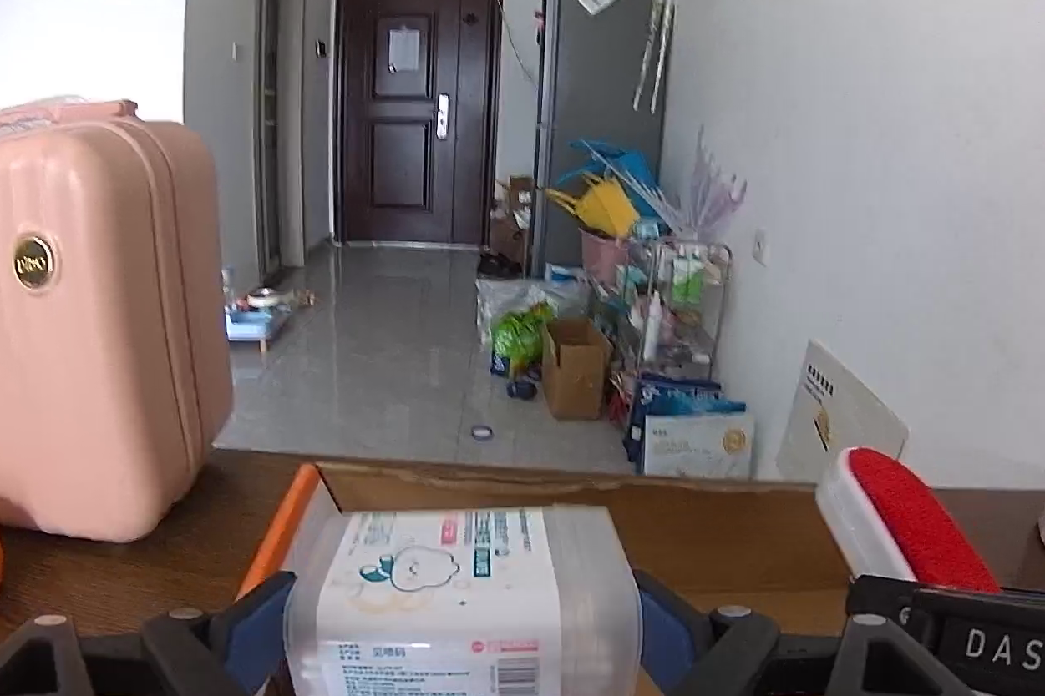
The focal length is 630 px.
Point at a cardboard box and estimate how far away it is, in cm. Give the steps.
Pixel: (579, 351)
Opposite edges: (543, 368), (607, 371)
Size in pixels = √((607 − 543)² + (371 − 368)²) = 64 px
Real size ≈ 22.5 cm
Depth = focal length × real size ÷ size in pixels = 630 × 22.5 ÷ 64 = 221.5 cm
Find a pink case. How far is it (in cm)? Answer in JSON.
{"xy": [68, 404], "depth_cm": 27.4}
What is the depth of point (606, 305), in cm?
227.8
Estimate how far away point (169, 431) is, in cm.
31.4
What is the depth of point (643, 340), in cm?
186.1
